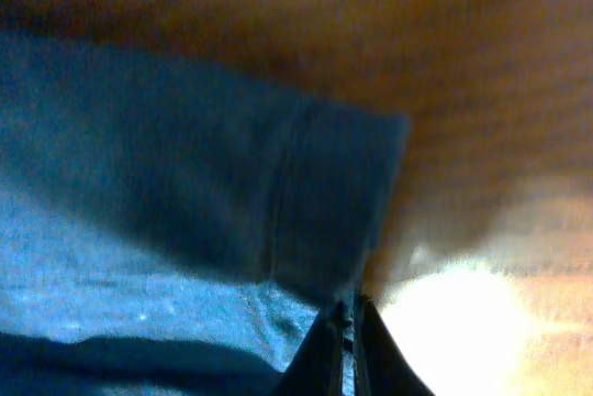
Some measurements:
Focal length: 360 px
### How much must you move, and which ways, to put your fingers on the navy fabric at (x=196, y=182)?
It's 3.4 cm left, 4.0 cm up and 0.3 cm forward.

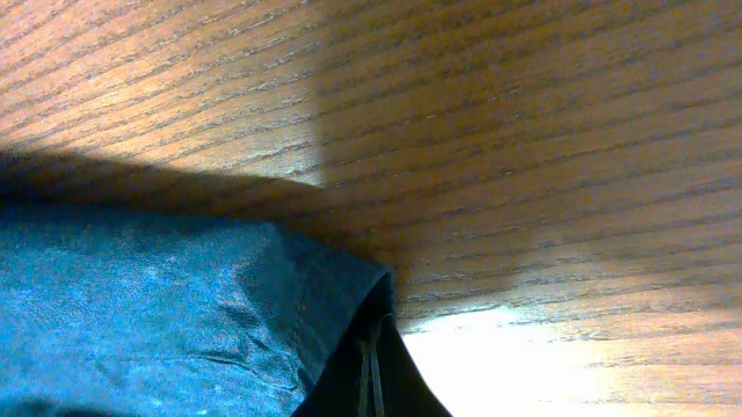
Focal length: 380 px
### How much must you move, and which ways, to put your fingers on the navy fabric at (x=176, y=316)?
It's 5.2 cm left, 0.2 cm up and 0.8 cm forward.

